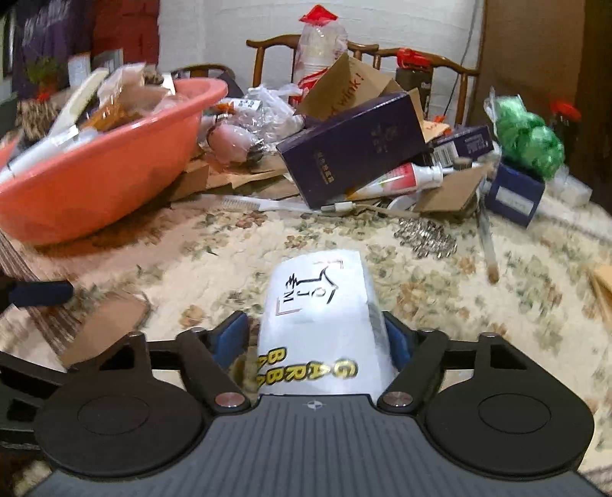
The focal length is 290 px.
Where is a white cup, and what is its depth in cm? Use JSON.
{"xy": [325, 317], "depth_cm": 10.2}
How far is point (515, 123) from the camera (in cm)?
22.6
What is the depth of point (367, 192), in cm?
25.9
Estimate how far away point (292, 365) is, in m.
0.090
